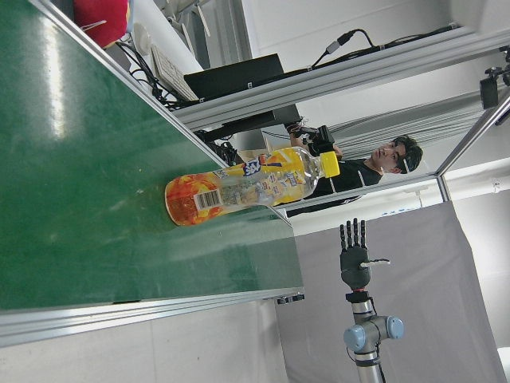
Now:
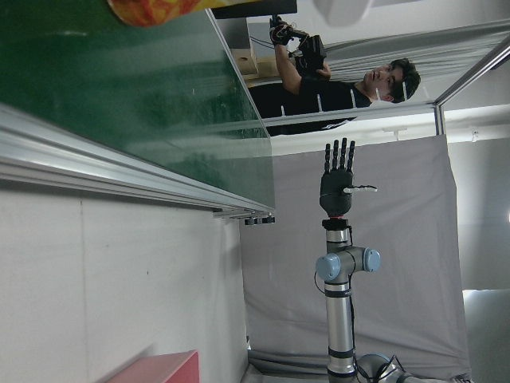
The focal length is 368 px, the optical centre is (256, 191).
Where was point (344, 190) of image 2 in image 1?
[361, 265]
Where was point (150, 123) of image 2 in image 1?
[199, 271]
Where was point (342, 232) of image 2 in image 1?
[365, 303]
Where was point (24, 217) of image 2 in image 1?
[118, 328]
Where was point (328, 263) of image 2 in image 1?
[354, 335]
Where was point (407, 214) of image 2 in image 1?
[429, 277]
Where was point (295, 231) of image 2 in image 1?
[326, 304]
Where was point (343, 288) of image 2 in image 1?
[371, 357]
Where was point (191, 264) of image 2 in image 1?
[233, 346]
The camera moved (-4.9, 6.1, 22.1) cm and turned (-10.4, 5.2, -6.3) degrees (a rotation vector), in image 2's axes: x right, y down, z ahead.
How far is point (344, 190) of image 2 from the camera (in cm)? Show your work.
Match in image 1: (361, 265)
Lens distortion: small
With the camera's turn undone = (361, 265) rotated by (10.4, -5.2, 6.3) degrees = (319, 205)
Disparity in x = 319 - 344 = -25 px
Pixels from centre = 319 - 256 = 63 px
Depth = (focal length * move right - pixels from centre * move ahead) / disparity = (368 * (-4.9) - 63 * 22.1) / (-25) = (-1803.2 - 1392.3) / (-25) = -3195.5 / (-25) = 127.8 cm
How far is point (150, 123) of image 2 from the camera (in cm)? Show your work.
Match in image 1: (199, 271)
Lens distortion: small
With the camera's turn undone = (199, 271) rotated by (10.4, -5.2, 6.3) degrees = (161, 195)
Disparity in y = 195 - 123 = 72 px
Pixels from centre = 195 - 191 = 4 px
Depth = (focal length * move down - pixels from centre * move ahead) / disparity = (368 * 6.1 - 4 * 22.1) / 72 = (2244.8 - 88.4) / 72 = 2156.4 / 72 = 30.0 cm
